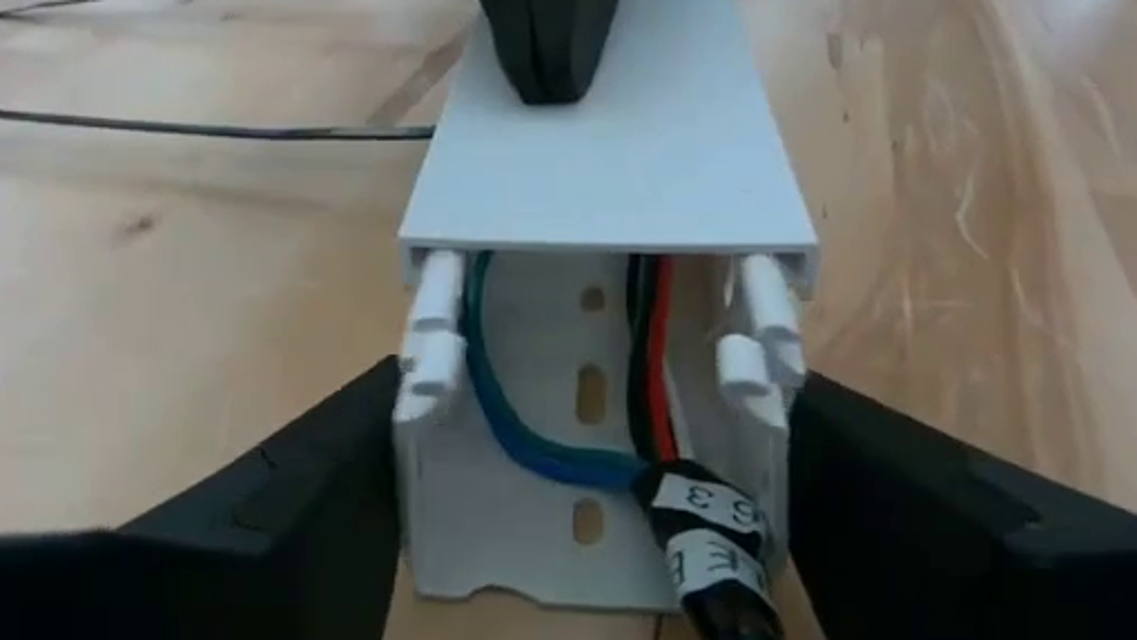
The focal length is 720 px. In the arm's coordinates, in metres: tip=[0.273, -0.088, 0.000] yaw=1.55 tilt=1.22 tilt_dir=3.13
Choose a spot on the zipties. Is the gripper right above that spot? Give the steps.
Zipties: at (141, 125)
Going straight down, the gripper lands at: (592, 388)
Gap right in the picture ≈ -0.122 m
Gap up in the picture ≈ 0.112 m
Picture right, in the arm's axes = (cos(yaw), sin(yaw)) = (cos(1.55), sin(1.55)) = (0.021, 1.000)
Picture up, in the arm's axes = (-sin(yaw), cos(yaw)) = (-1.000, 0.021)
Move = gap right × picture right + gap up × picture up = -0.122 × (0.021, 1.000) + 0.112 × (-1.000, 0.021) = (-0.115, -0.120) m
Goal = tip + move = (0.273, -0.088) + (-0.115, -0.120) = (0.158, -0.208) m
Length of the move = √((-0.115)² + (-0.120)²) = 0.166 m
Lined up (within 0.02 m)? 0.166 ≥ 0.02, so no
